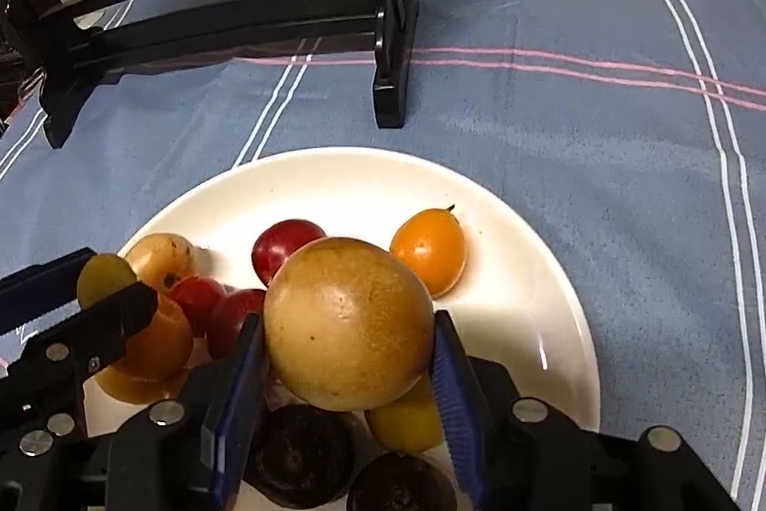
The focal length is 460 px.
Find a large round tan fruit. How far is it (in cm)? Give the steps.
Location: (346, 311)
Opposite edges: (348, 238), (348, 410)
Apparent size = 410 - 238 = 172 px
Actual size ≈ 4.2 cm
Distance = focal length * actual size / apparent size = 460 * 4.2 / 172 = 11.2 cm
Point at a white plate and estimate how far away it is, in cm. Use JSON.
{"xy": [517, 314], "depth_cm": 18.5}
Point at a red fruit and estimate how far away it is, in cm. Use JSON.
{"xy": [196, 294], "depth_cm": 21.5}
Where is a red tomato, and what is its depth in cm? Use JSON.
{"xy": [229, 314], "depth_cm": 19.2}
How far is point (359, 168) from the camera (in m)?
0.241
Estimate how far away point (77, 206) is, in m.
0.327
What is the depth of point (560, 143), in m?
0.245
